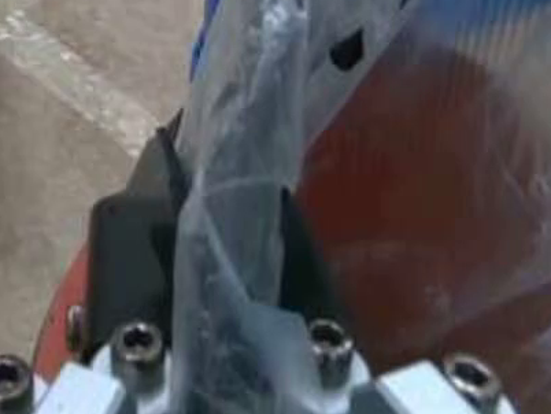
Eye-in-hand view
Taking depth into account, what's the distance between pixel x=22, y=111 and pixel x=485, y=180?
roughly 0.408 metres
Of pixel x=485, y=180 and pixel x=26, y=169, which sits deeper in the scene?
pixel x=26, y=169
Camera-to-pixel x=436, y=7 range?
roughly 0.184 metres
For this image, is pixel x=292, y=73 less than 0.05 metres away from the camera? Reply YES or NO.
NO
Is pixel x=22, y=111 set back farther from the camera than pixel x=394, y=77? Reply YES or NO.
YES
